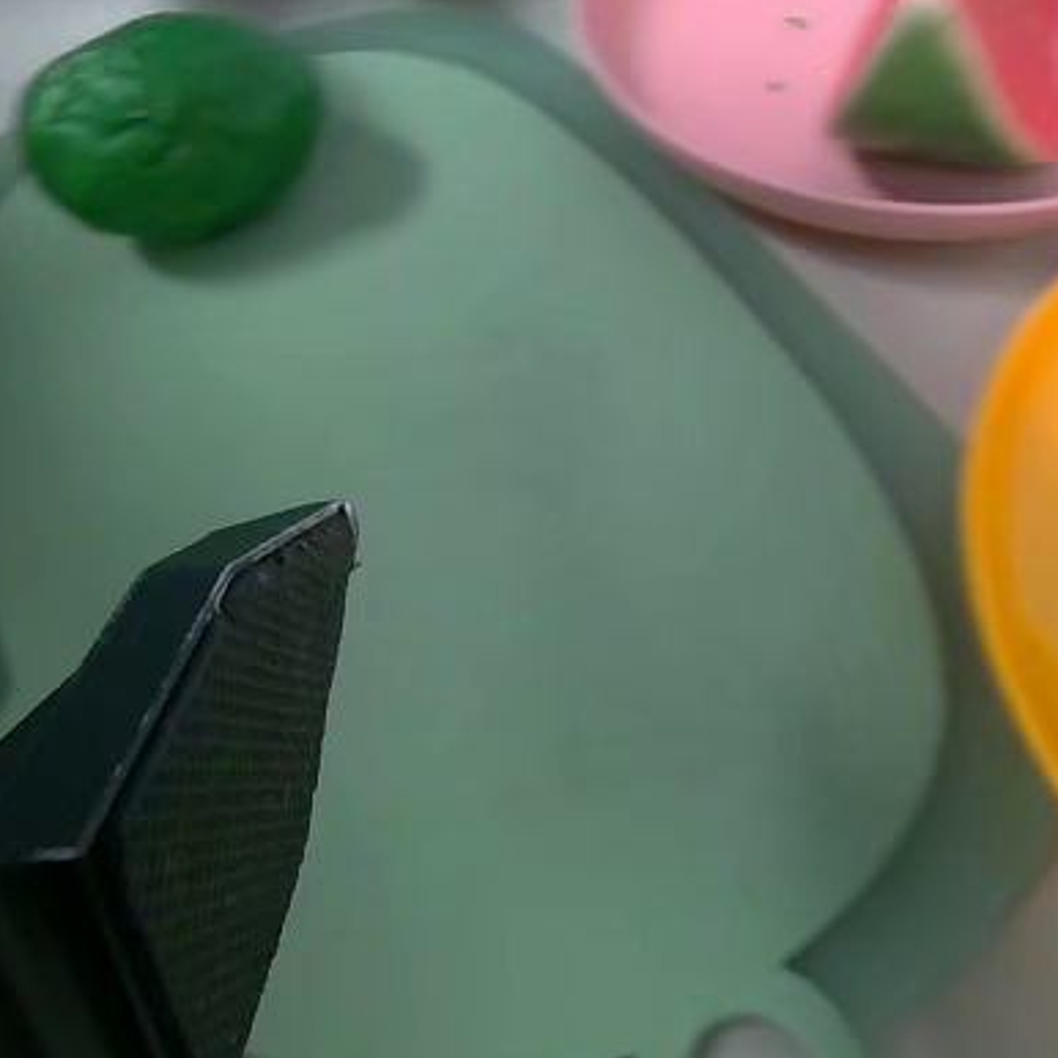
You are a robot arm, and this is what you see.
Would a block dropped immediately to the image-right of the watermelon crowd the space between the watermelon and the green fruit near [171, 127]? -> no
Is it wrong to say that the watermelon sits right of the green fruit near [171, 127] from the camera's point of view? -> no
